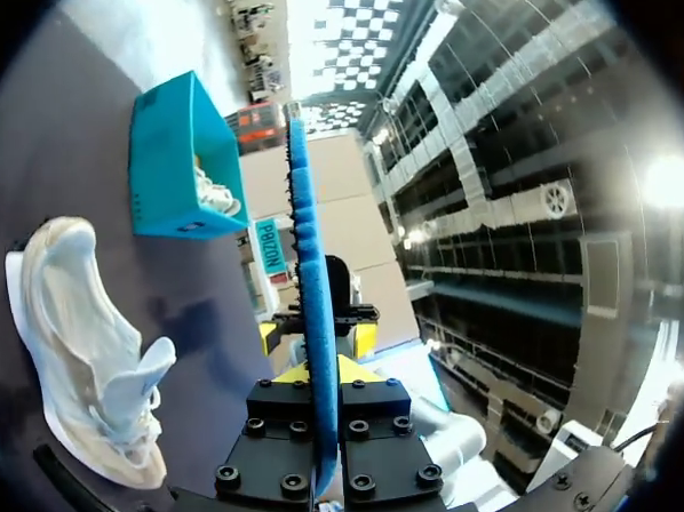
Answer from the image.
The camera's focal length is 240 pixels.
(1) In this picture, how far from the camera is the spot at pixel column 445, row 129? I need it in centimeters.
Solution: It's roughly 509.4 cm from the lens.
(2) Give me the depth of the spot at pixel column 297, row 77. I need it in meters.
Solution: It's roughly 5.811 m from the lens.
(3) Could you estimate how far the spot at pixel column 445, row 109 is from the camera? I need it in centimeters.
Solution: Close to 478.0 cm.
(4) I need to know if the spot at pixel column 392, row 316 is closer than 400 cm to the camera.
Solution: yes
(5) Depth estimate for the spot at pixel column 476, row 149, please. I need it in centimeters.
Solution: Somewhere near 472.0 cm.
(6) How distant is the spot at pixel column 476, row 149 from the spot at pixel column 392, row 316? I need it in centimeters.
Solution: About 484.2 cm.
